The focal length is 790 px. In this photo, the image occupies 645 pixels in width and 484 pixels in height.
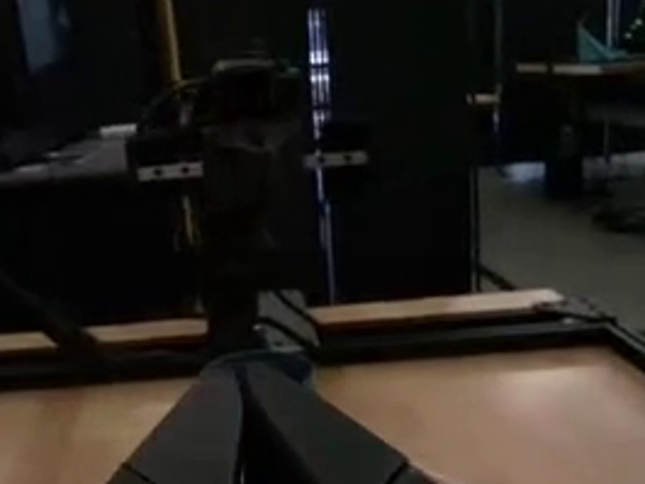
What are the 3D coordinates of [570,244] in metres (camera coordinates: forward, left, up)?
(4.488, -1.255, -0.018)

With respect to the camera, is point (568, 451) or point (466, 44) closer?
point (568, 451)

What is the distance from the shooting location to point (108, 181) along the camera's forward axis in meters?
1.149

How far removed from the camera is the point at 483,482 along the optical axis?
0.597 meters

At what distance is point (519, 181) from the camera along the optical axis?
570.8 centimetres

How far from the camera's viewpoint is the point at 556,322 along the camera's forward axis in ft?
2.866

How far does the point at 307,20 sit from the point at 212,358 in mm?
2081

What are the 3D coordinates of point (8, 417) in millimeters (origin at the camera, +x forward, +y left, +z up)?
(705, 294, -166)

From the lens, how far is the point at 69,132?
147.3 centimetres

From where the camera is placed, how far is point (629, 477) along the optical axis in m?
0.607

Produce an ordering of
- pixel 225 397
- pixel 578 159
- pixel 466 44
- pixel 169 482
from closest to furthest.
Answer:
pixel 169 482
pixel 225 397
pixel 466 44
pixel 578 159

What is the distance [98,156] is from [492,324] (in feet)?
2.284

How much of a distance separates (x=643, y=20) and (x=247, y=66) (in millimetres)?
4763

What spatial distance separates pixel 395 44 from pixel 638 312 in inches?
60.58

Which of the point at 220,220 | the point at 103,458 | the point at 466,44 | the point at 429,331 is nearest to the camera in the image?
the point at 103,458

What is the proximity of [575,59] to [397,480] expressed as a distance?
5.580 meters

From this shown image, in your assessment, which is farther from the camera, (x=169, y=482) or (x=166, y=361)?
(x=166, y=361)

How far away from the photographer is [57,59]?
123.3 centimetres

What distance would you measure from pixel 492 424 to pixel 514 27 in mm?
4896

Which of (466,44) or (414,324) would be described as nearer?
(414,324)

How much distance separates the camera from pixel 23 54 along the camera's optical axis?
106.6cm

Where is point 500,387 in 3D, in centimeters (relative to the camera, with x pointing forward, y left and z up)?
(75.5, -15.4, -13.2)

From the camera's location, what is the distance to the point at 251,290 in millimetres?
795
